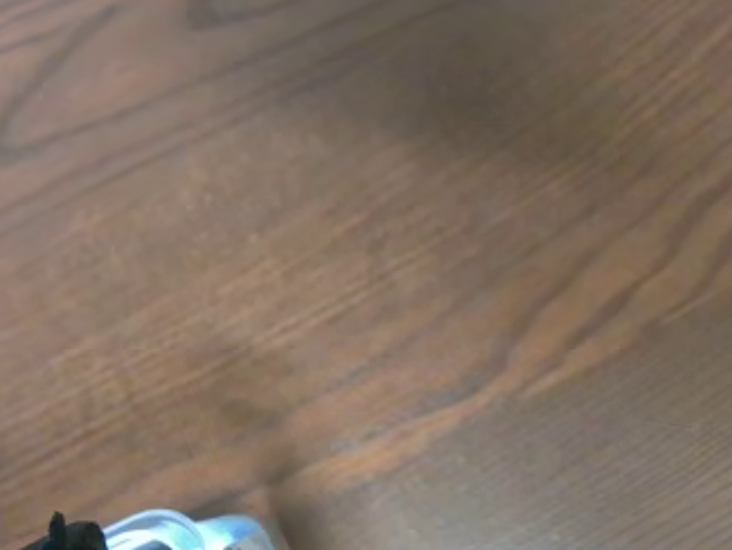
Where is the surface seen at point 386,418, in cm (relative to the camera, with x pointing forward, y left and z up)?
(34.6, -1.1, -6.8)

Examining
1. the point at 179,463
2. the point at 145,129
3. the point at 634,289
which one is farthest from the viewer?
the point at 145,129

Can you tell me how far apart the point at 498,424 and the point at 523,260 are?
80 millimetres

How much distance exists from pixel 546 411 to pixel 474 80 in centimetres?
16.9

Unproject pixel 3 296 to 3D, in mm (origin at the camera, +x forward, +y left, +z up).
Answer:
(396, 180, -12)

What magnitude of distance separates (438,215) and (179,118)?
0.145m

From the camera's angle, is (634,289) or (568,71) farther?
(568,71)

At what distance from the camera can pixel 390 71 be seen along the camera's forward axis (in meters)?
0.381

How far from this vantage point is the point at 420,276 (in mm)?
357

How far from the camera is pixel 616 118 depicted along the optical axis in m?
0.353

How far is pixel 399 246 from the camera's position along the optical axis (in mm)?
361

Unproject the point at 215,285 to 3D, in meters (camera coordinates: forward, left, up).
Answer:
(0.376, 0.073, -0.006)

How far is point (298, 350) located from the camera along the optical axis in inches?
14.21

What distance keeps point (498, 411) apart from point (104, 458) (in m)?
0.192

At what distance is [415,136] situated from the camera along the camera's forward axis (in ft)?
1.218

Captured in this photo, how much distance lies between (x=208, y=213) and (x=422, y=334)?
0.125 metres

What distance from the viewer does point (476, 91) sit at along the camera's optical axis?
0.370 meters

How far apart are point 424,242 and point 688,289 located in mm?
129

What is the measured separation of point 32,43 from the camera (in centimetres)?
42.2

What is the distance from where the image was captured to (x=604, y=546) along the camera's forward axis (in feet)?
1.032

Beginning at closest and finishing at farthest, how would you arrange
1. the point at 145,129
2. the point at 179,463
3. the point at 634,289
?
the point at 634,289 → the point at 179,463 → the point at 145,129

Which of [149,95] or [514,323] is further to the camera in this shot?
[149,95]

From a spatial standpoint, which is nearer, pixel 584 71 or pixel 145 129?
pixel 584 71
